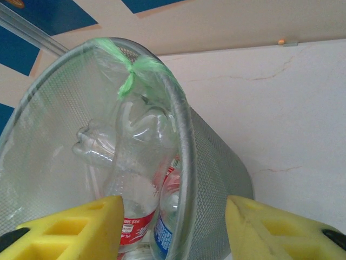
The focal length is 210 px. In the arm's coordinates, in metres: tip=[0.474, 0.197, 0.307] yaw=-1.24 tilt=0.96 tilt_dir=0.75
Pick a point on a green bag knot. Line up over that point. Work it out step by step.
Green bag knot: pixel (132, 73)
Spot straight below the gripper: (184, 206)
Error right in the image ≈ -0.051 m
Error up in the image ≈ 0.102 m
Image right, in the arm's axes = (cos(yaw), sin(yaw)) = (cos(-1.24), sin(-1.24)) = (0.325, -0.946)
Image up, in the arm's axes = (-sin(yaw), cos(yaw)) = (0.946, 0.325)
Move = error right · image right + error up · image up = -0.051 · (0.325, -0.946) + 0.102 · (0.946, 0.325) = (0.080, 0.081) m
Target = tip + move = (0.474, 0.197) + (0.080, 0.081) = (0.554, 0.278) m
Length of the move = √(0.080² + 0.081²) = 0.114 m
Already lined up (within 0.02 m)? 0.114 ≥ 0.02, so no
